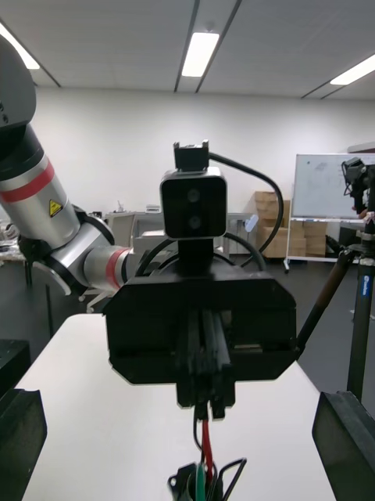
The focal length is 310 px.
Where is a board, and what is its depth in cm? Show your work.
Position in the image: (316, 185)
Edges: (332, 218), (334, 154)
Apparent size = √((334 − 332)² + (218 − 154)²) = 64 px
True size ≈ 86.8 cm
Distance = focal length × true size ÷ apparent size = 310 × 86.8 ÷ 64 = 420.4 cm
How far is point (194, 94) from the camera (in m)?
4.989
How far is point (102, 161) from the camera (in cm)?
500.0
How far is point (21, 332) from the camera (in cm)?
258.9
